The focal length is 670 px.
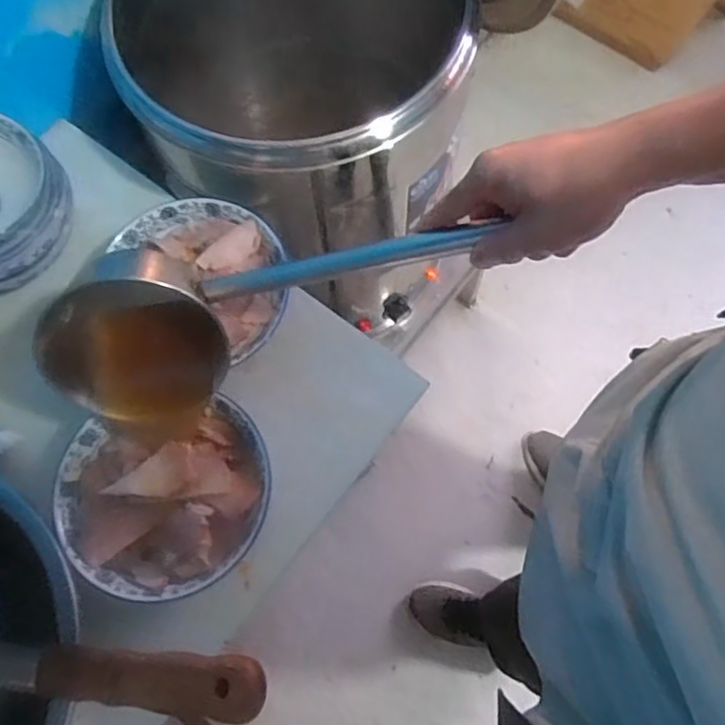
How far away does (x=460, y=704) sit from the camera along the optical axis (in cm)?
139.4

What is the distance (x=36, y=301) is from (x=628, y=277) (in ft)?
3.833

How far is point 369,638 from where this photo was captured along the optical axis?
144.3 centimetres

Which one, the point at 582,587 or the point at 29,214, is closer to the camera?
the point at 582,587

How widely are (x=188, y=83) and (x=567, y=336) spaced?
96.0 cm

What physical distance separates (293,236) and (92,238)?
0.839ft

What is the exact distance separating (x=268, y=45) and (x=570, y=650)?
2.866 ft

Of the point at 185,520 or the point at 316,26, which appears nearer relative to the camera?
the point at 185,520

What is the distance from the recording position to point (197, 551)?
2.103 feet

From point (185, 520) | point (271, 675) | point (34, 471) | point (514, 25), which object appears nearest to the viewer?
point (185, 520)

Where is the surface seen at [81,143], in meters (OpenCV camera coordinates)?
(-0.368, -0.286, 0.871)

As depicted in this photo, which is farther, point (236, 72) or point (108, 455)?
point (236, 72)

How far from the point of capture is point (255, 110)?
3.354ft

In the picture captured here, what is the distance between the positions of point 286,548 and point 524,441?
3.022 feet

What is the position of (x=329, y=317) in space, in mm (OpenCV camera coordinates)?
(-38, -52, 771)

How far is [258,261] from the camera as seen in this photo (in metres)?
0.728

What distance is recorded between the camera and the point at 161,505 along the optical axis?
64.7 cm

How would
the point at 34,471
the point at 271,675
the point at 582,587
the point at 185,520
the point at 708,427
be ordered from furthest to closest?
the point at 271,675
the point at 34,471
the point at 185,520
the point at 582,587
the point at 708,427

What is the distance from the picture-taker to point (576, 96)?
2.207 meters

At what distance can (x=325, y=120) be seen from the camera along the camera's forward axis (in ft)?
3.383

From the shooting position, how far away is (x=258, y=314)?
2.352ft

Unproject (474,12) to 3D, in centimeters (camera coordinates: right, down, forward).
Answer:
(14.9, -46.5, 88.7)

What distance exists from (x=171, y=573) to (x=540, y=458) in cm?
105.0
